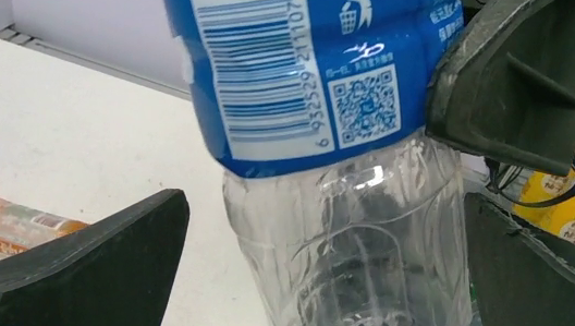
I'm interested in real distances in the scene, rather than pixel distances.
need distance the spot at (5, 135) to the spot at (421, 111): 81.0 centimetres
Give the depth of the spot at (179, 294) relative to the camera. 63.6 centimetres
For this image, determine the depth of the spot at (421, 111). 10.4 centimetres
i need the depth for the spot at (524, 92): 12.9 centimetres
